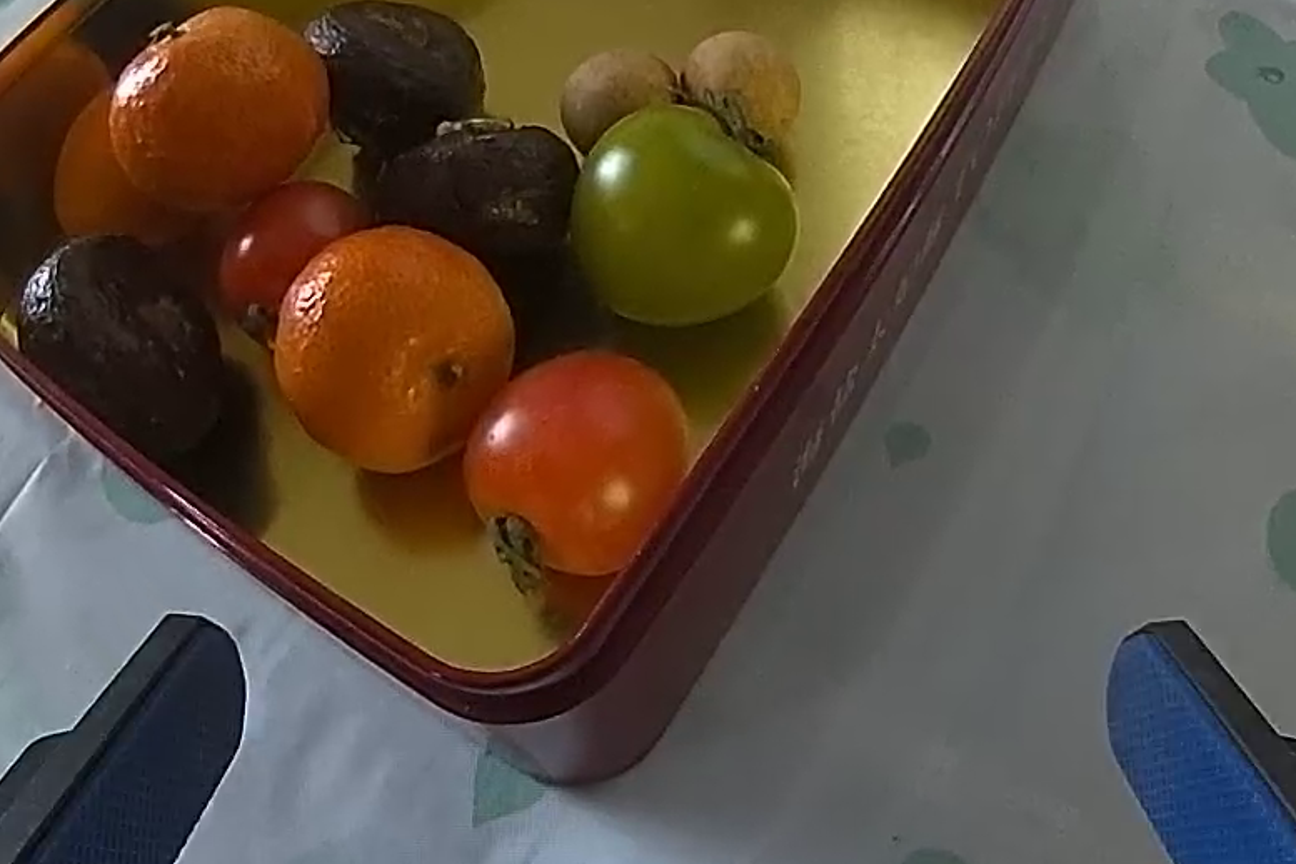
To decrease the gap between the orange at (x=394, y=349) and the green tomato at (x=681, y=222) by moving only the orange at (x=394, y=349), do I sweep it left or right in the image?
Right
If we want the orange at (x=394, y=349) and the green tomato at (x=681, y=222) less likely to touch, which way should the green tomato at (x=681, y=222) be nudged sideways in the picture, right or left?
Right
